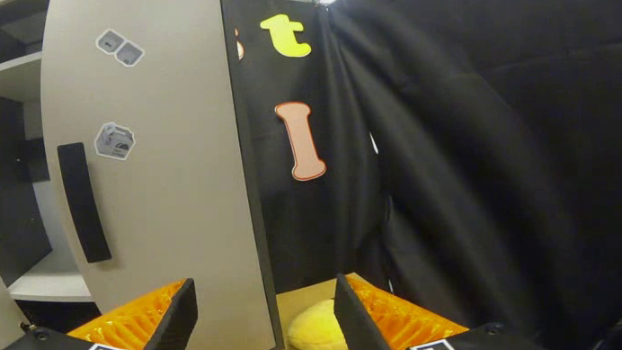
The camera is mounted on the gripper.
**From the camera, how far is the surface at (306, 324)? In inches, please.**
It's roughly 23.9 in from the lens.

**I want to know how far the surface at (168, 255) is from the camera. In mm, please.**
It's about 335 mm away.

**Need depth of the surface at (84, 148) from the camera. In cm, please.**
Approximately 26.7 cm.

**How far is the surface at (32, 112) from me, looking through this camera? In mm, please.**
406 mm from the camera.

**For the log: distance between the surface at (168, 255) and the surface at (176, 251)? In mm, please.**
Estimated: 13 mm.

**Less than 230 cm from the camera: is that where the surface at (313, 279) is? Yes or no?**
Yes

